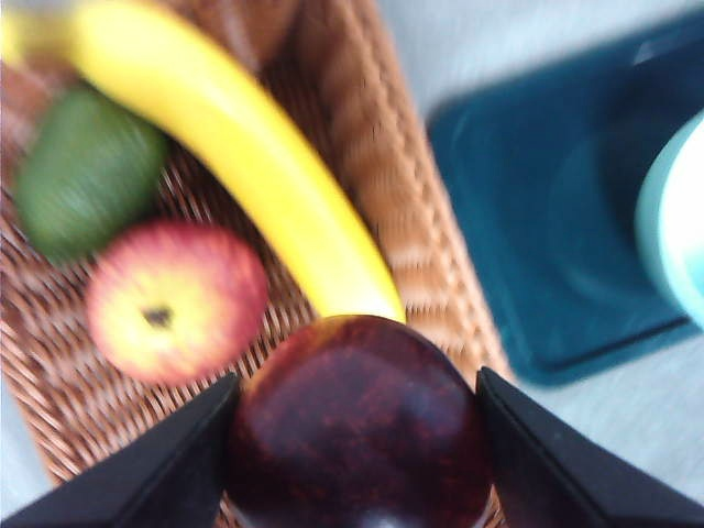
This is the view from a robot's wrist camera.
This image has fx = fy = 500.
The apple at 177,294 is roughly 2.7 inches across.
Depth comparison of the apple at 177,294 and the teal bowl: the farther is the teal bowl.
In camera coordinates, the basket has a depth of 8.7 inches.
